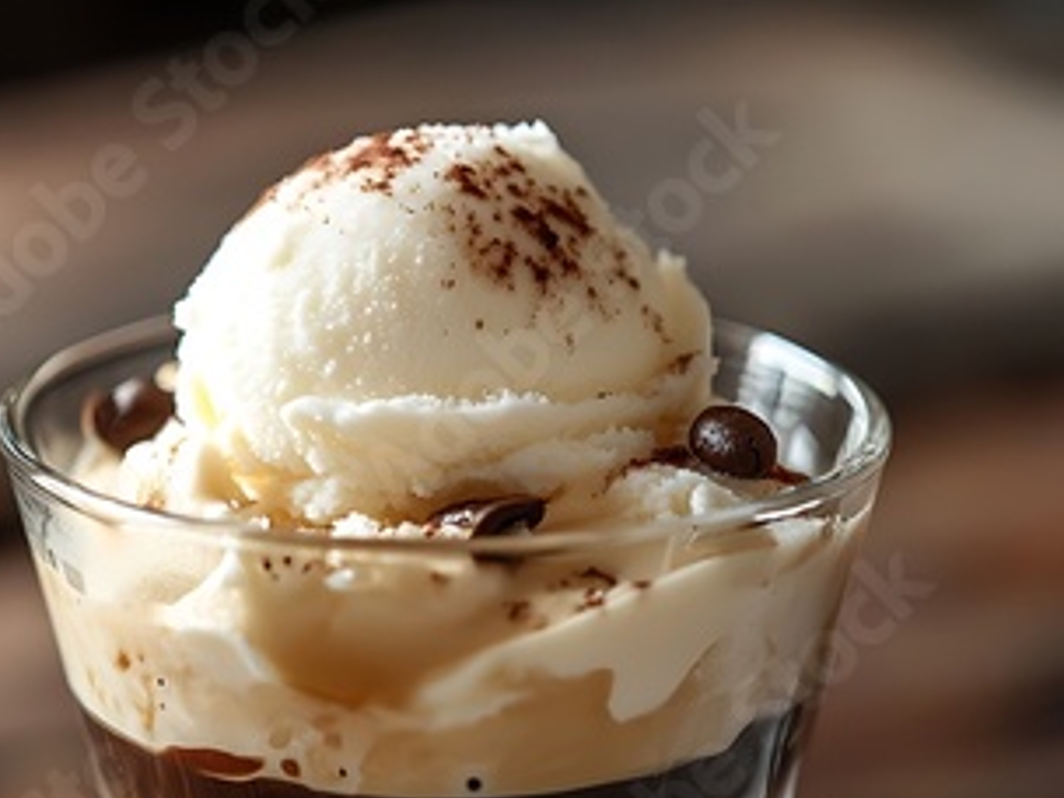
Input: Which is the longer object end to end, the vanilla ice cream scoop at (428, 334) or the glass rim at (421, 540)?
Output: The glass rim
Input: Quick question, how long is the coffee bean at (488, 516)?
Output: 0.011 m
